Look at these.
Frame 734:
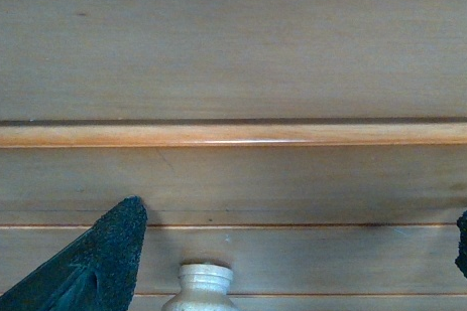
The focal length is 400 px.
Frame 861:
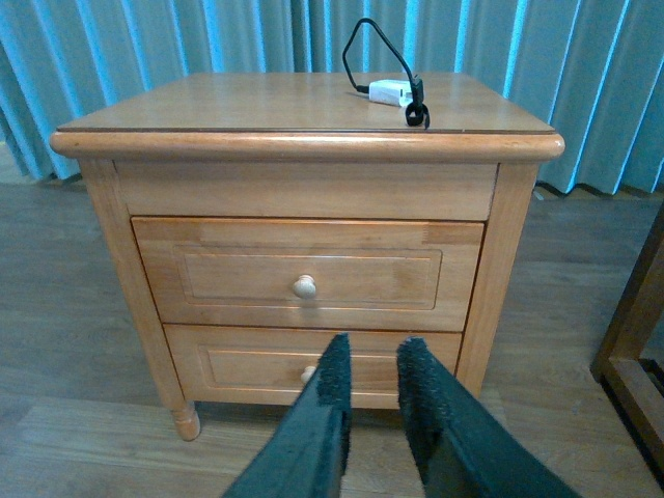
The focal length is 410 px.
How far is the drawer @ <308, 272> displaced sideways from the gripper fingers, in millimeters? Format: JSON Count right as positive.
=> {"right_mm": -36}
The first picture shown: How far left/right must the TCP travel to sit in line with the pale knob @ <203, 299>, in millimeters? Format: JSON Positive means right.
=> {"right_mm": -27}
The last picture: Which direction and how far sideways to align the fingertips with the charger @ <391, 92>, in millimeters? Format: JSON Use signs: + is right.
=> {"right_mm": 57}
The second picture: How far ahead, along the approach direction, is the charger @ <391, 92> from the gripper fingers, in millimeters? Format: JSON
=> {"result_mm": 422}
